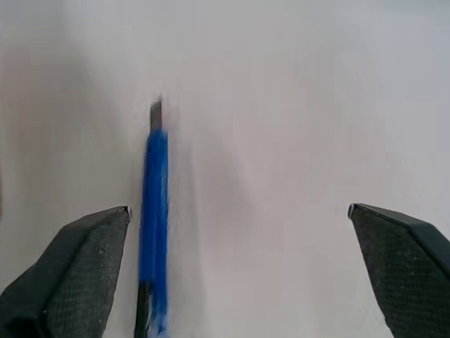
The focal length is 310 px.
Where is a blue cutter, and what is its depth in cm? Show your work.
Location: (154, 239)
Edge pixels: (139, 236), (167, 236)
Span in pixels = 167 - 139 = 28 px
True span ~ 1.4 cm
Distance = focal length * true span / span in pixels = 310 * 1.4 / 28 = 15.5 cm
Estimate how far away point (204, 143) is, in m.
0.194
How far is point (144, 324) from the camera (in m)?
0.148
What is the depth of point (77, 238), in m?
0.071
